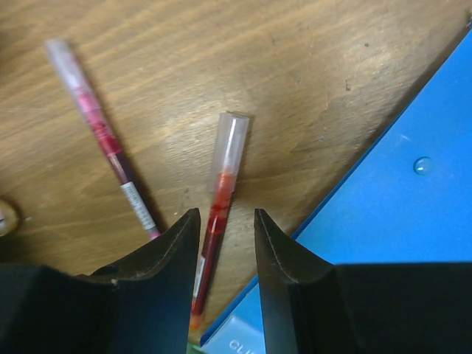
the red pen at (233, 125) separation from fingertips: 2 inches
